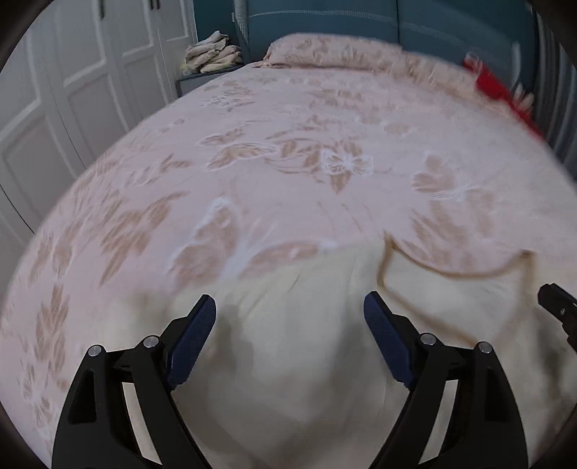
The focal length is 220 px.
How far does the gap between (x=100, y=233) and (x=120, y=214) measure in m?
0.037

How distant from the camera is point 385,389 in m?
0.109

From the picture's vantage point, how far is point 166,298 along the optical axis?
6.09 inches

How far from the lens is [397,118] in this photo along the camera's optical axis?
369 mm

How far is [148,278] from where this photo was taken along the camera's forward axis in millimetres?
165

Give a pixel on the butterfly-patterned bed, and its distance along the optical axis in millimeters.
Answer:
[288,162], 261 millimeters

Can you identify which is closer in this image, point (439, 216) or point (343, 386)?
point (343, 386)

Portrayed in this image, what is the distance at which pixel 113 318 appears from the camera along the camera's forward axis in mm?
138

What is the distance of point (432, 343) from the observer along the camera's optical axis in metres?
0.064

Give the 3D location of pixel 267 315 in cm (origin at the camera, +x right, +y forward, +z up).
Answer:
(-1.5, 14.8, -5.6)

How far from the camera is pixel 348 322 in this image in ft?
0.464

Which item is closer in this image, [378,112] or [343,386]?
[343,386]

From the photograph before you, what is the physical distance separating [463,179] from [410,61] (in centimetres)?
87.2

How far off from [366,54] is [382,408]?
3.674 feet

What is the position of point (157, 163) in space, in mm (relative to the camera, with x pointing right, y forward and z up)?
(-202, 286, 110)

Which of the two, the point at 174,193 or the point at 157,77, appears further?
the point at 157,77

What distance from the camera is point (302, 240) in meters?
0.187

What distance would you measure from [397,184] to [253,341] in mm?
220
